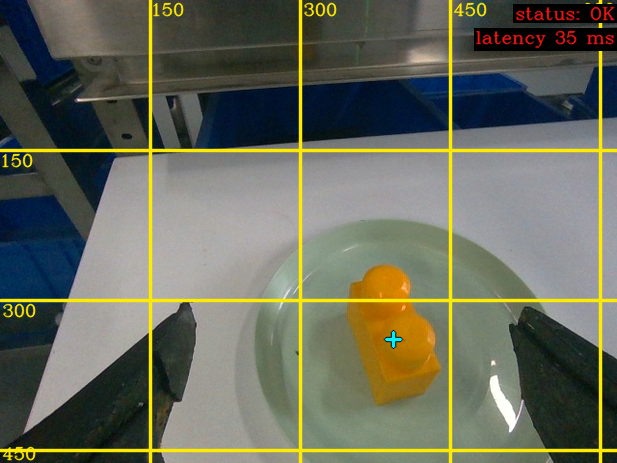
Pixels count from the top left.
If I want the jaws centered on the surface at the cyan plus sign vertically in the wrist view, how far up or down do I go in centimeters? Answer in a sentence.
I'd say 6.9 cm down.
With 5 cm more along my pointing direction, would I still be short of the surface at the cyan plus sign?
yes
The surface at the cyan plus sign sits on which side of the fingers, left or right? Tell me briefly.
From what I can see, right.
